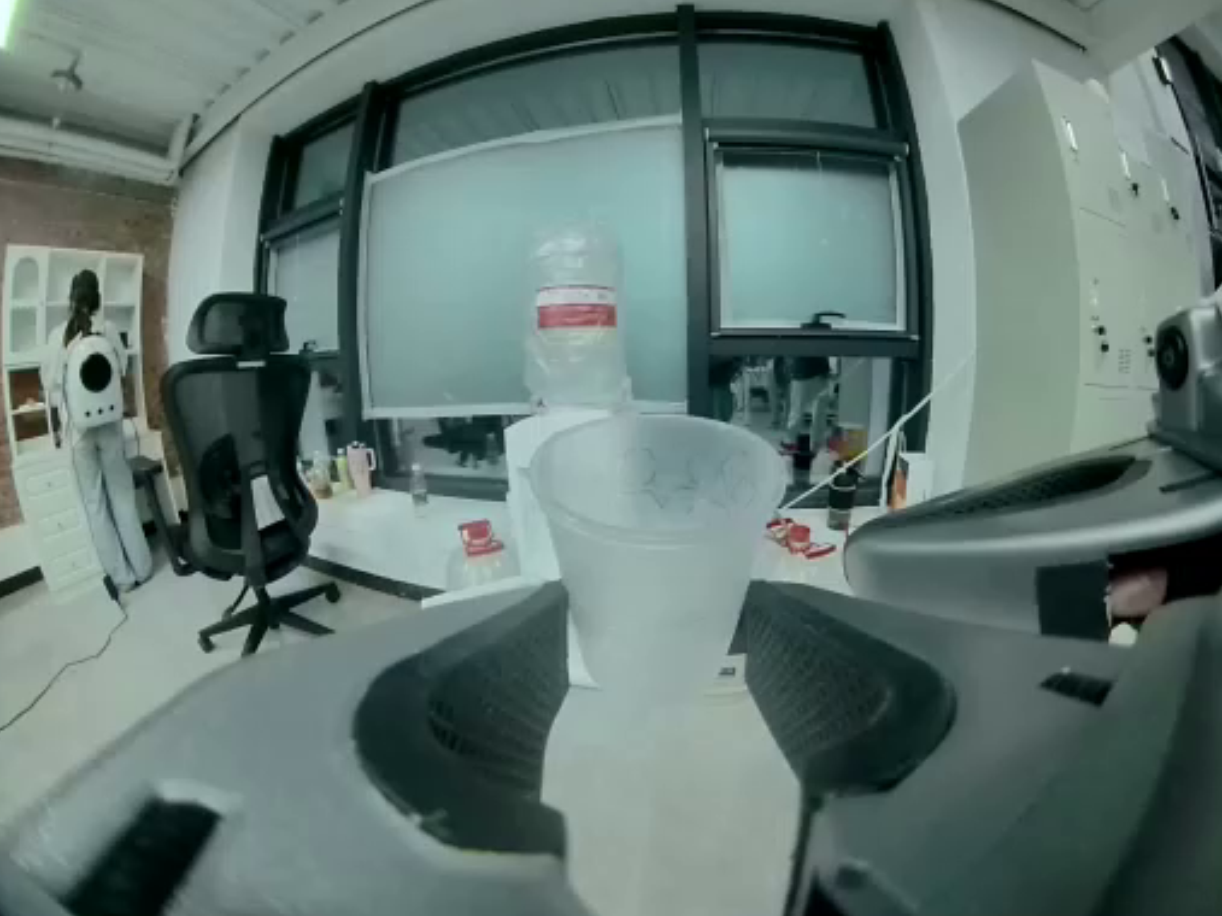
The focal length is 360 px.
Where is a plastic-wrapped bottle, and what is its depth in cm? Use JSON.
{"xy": [577, 367], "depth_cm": 85.6}
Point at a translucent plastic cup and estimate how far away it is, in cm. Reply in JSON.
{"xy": [659, 509], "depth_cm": 11.6}
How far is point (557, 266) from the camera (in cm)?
81.3
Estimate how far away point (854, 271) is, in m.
1.302
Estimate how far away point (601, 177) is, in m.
1.325
